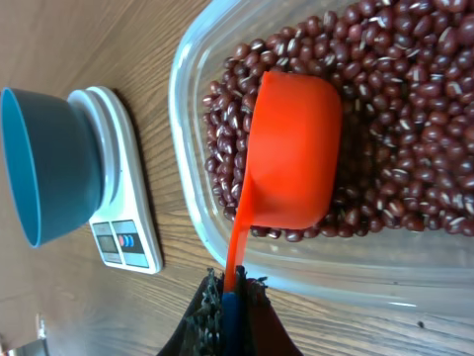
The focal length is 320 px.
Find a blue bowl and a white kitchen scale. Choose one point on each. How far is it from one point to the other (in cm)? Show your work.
Blue bowl: at (49, 143), depth ≈ 28.1 cm
White kitchen scale: at (121, 226), depth ≈ 36.1 cm
Offset across the image ≈ 9.2 cm
Depth offset = 36.1 − 28.1 = 8.0 cm
Distance = √(offset across the image² + depth offset²) = √(9.2² + 8.0²) = 12.2 cm
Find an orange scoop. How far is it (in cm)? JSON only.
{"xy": [295, 127], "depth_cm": 10.5}
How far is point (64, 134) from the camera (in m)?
0.294
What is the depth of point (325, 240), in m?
0.191
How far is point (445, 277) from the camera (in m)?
0.146
